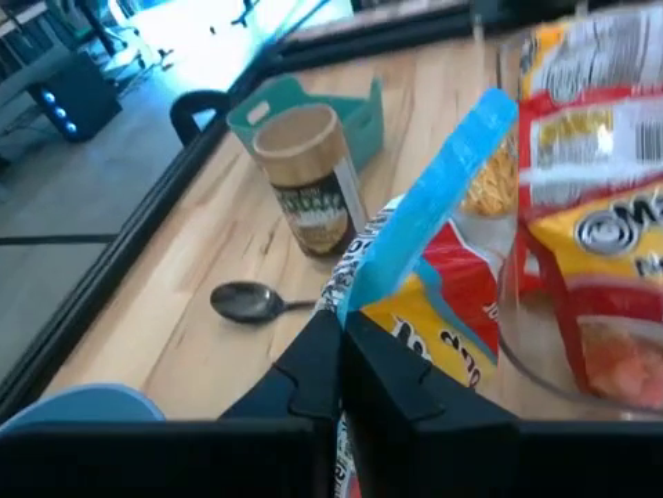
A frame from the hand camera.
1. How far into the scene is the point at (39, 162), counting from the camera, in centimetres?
Estimated at 337.1cm.
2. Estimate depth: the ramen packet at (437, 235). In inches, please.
5.2in from the camera.
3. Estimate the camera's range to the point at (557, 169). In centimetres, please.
I'd say 26.0cm.
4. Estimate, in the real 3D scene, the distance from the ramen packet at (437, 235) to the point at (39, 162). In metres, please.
approx 4.053m
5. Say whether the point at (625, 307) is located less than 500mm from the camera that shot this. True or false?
True
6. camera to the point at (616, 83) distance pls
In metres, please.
0.256m from the camera.
